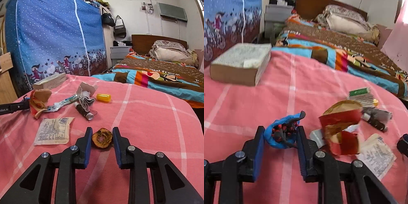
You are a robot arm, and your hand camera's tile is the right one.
Compute the depth of the crumpled blue wrapper at (281, 132) in camera coordinates. A rough figure will do.

Approximately 105 mm

Compute the depth of the surface at (376, 160) in camera coordinates. A rough figure will do.

Approximately 138 mm

Compute the depth of the surface at (305, 37) in camera coordinates. A rough figure will do.

Approximately 856 mm

Compute the depth of the surface at (223, 162) in camera coordinates. A rough figure will do.

Approximately 57 mm

Compute the depth of the surface at (205, 22) in camera coordinates. A rough figure will do.

Approximately 411 mm

Compute the depth of the surface at (266, 1) in camera coordinates. A rough figure will do.

Approximately 1473 mm

Taking the surface at (231, 89) as the reference, how far behind it is the surface at (209, 30) in depth? A rough figure will do.

Approximately 301 mm

